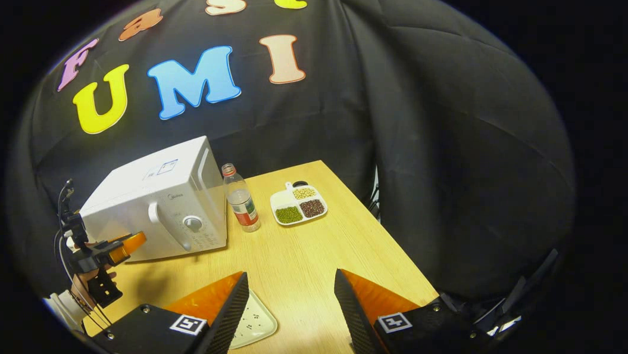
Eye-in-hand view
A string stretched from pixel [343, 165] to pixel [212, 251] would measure 70 centimetres.
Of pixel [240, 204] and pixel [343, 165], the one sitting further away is pixel [343, 165].
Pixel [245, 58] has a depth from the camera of 56 centimetres.
